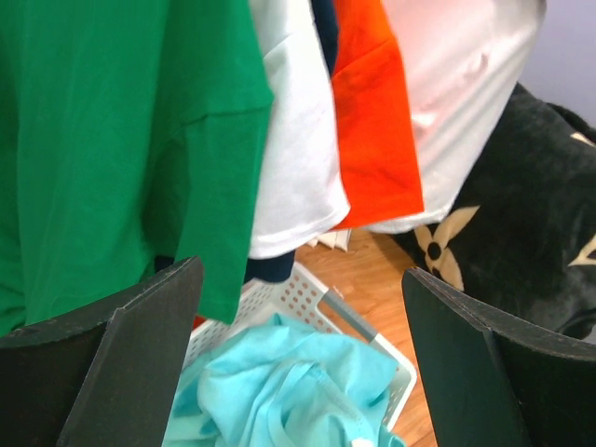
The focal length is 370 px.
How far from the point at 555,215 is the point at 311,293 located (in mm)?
347

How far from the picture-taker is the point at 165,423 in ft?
0.371

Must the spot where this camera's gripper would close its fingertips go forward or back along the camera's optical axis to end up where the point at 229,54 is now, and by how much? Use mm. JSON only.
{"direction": "forward", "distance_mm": 35}

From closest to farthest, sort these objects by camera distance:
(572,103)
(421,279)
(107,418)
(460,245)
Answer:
(107,418)
(421,279)
(460,245)
(572,103)

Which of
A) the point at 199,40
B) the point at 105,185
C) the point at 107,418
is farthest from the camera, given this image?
the point at 105,185

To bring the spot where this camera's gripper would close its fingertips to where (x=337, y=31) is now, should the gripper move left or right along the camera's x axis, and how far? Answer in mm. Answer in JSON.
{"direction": "right", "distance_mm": 20}

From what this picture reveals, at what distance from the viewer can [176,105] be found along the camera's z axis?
0.216 meters

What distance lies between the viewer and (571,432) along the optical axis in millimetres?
59

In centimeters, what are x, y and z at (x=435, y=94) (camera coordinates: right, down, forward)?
(10.1, -10.2, 27.8)

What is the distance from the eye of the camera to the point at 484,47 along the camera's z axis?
0.259 m

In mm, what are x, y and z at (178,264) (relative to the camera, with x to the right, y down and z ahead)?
(-46, 14, 133)

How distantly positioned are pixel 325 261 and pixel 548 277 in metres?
0.322

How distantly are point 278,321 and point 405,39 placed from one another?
1.061ft

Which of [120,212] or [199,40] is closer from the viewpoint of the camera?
[199,40]

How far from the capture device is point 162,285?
0.359 feet

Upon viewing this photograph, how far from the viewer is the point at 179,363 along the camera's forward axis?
4.86 inches

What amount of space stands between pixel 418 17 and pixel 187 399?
39.5 centimetres

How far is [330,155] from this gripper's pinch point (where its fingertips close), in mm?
112

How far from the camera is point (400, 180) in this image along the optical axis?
291 mm

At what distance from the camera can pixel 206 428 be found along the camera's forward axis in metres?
0.344

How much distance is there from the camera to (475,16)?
251 millimetres

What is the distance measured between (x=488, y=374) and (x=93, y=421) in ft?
0.279

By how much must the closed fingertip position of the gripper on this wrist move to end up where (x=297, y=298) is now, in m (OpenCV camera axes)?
(-0.007, 0.076, 0.332)

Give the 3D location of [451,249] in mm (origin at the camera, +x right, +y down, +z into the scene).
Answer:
(236, 36, 581)

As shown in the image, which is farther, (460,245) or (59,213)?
(460,245)

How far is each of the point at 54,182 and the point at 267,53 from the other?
7.14 inches

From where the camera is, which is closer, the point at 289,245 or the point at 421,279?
the point at 421,279
